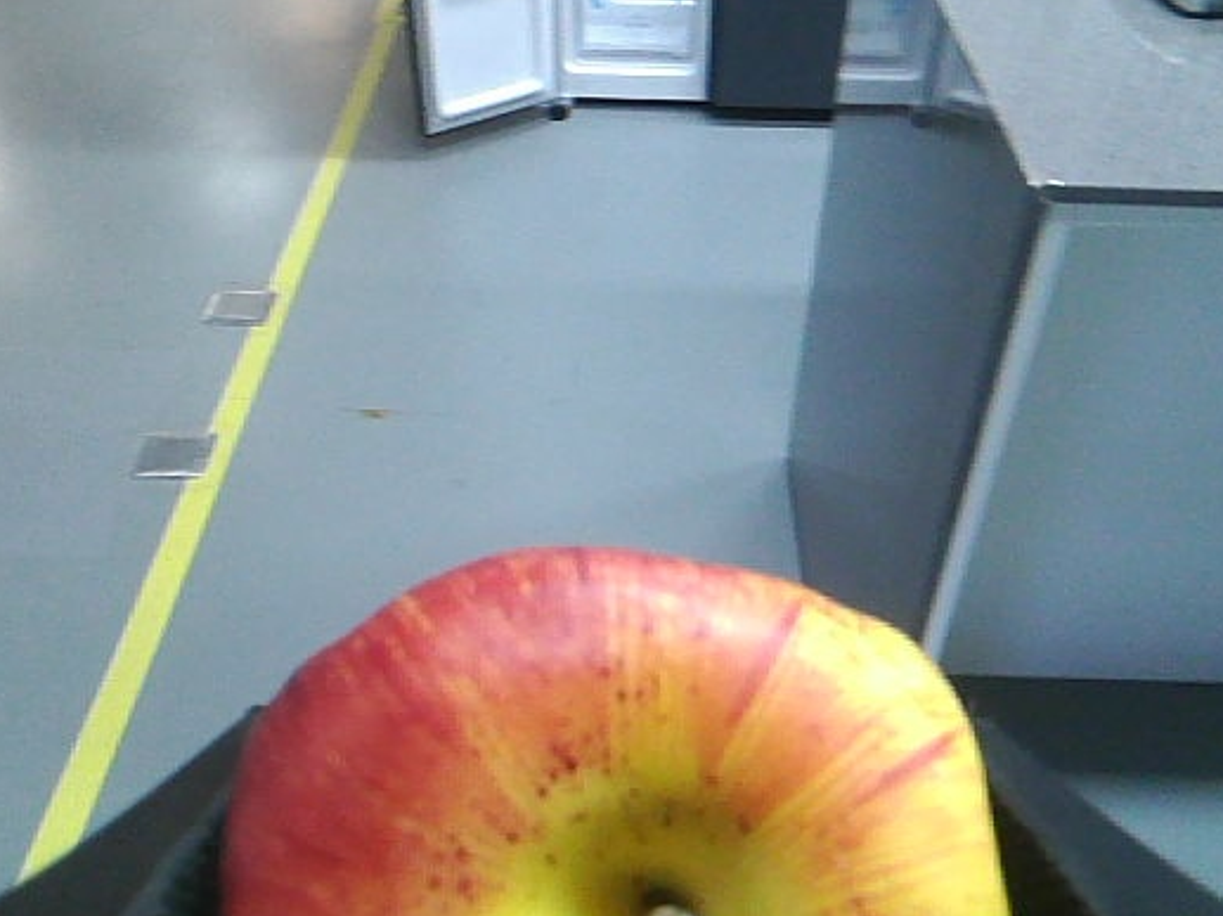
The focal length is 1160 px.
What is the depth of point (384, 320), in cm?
226.1
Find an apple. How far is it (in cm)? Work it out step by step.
Position in the image: (611, 827)
Opposite edges: (228, 829), (992, 829)
Apparent size = 992 - 228 = 764 px
Real size ~ 5.8 cm
Depth = focal length * real size / apparent size = 1160 * 5.8 / 764 = 8.8 cm
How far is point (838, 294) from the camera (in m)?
1.52
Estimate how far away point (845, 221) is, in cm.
146.9
